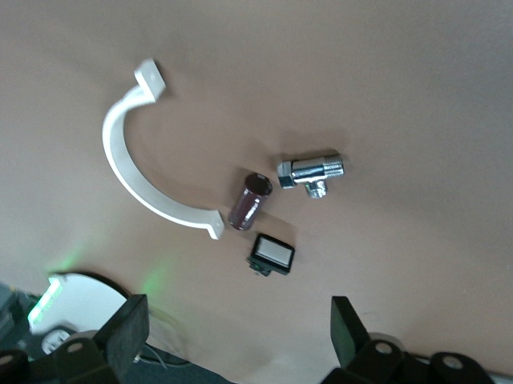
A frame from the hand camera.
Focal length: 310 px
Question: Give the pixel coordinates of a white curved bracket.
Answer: [137, 171]

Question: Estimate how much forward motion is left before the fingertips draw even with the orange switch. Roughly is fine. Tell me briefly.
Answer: I can't find the orange switch in this picture.

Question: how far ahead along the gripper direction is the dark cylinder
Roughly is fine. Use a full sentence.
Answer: Depth-wise, along the approach, the dark cylinder lies in front of the fingers by 15 cm.

